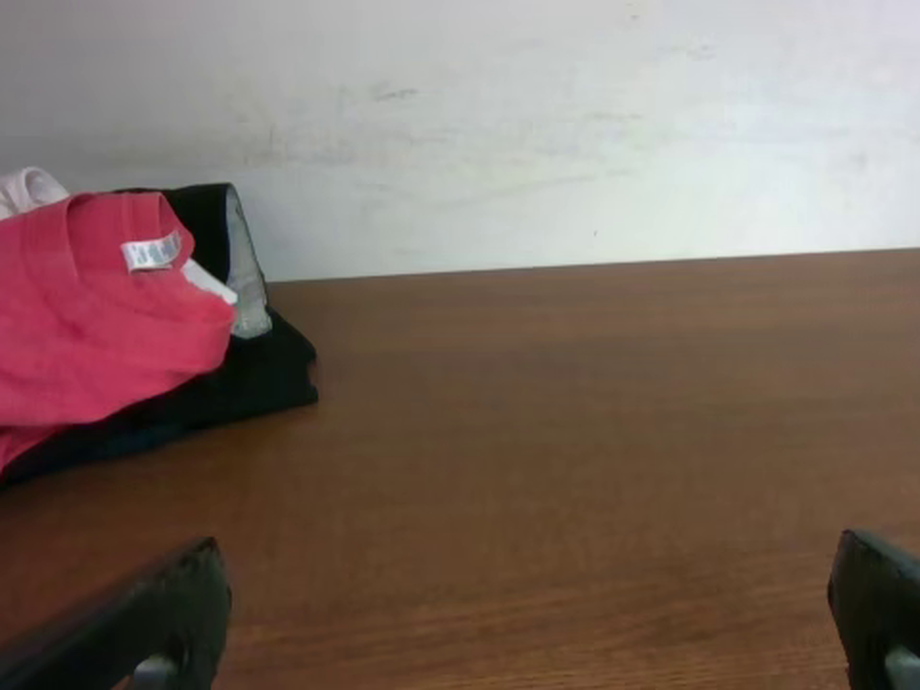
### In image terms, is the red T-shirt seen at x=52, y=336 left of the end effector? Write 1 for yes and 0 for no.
1

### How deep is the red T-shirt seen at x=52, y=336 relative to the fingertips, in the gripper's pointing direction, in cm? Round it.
About 24 centimeters.

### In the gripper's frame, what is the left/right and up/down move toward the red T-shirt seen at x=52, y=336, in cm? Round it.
Left: 27 centimeters, down: 7 centimeters.

